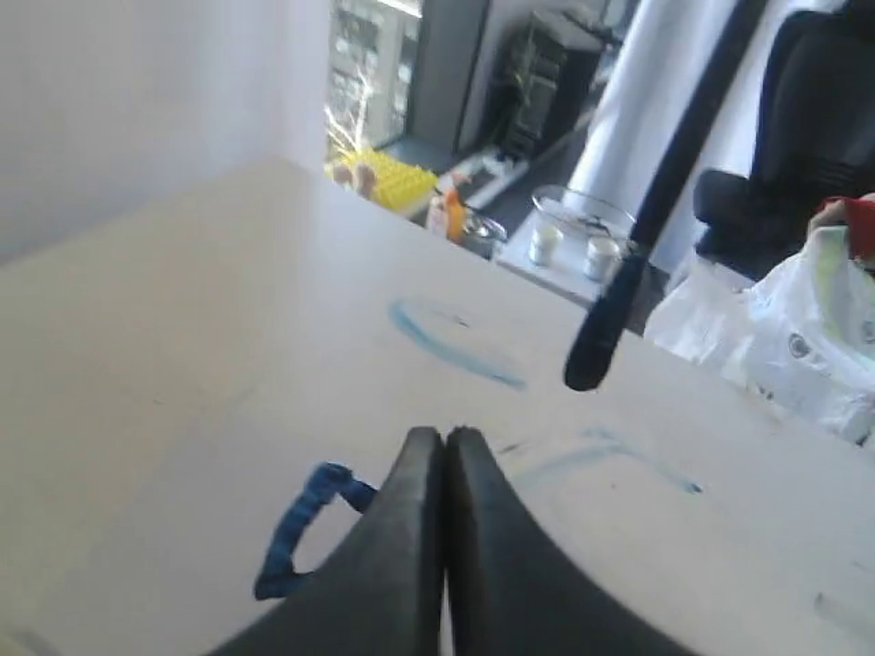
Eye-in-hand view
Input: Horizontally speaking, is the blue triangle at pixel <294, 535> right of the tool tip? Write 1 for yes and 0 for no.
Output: 0
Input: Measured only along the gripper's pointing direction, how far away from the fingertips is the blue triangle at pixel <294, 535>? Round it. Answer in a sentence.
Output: To be level with the blue triangle at pixel <294, 535>, the gripper must still advance 0.27 m.
